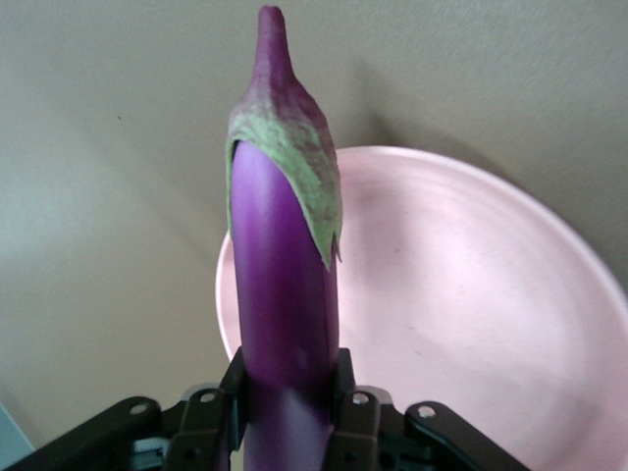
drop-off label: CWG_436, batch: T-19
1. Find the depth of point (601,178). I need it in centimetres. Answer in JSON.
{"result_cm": 13.7}
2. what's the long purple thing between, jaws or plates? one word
Jaws
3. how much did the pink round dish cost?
Can't tell from the photo.
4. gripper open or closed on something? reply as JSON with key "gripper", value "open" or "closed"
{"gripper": "closed"}
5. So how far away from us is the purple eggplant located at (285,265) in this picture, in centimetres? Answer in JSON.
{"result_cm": 10.8}
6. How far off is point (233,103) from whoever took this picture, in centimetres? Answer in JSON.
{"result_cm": 20.7}
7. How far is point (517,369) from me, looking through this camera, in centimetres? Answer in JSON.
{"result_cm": 16.6}
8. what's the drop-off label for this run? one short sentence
The drop-off label is CWG_436.
